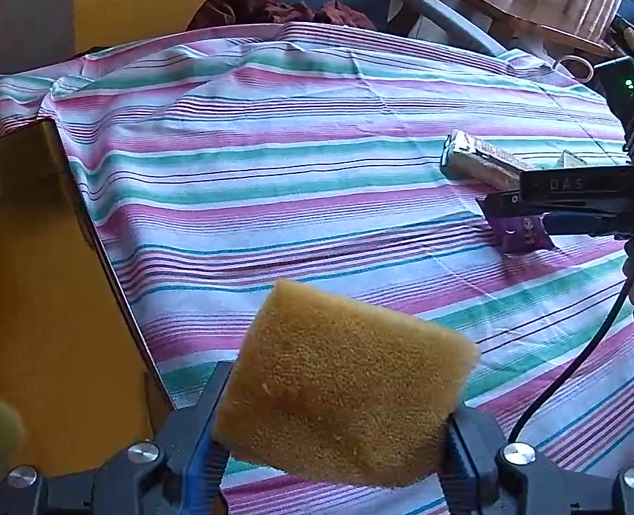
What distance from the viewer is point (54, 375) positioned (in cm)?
19.3

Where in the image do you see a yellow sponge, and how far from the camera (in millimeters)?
(345, 390), 88 millimeters

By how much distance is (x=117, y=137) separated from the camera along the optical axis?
0.310 metres

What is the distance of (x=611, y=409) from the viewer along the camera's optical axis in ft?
0.749

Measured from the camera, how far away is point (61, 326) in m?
0.212

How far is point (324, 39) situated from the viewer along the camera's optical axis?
0.464 meters

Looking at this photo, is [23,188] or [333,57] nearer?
[23,188]

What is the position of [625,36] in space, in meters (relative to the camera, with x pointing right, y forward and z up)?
(1.291, 1.261, 0.937)

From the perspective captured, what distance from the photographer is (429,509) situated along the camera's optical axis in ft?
0.581

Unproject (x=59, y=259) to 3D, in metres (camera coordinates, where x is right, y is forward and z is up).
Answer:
(-0.166, 0.238, -0.001)

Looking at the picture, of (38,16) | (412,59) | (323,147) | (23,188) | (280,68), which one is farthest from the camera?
(38,16)

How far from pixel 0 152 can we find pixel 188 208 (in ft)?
0.487

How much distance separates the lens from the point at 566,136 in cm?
48.4

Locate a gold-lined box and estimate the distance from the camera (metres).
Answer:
(14, 218), 0.251 metres

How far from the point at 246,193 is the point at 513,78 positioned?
511 mm

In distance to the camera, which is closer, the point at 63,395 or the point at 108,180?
the point at 63,395

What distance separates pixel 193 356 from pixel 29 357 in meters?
0.101

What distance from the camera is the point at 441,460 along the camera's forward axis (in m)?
0.086

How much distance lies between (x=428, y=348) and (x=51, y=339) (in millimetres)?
211
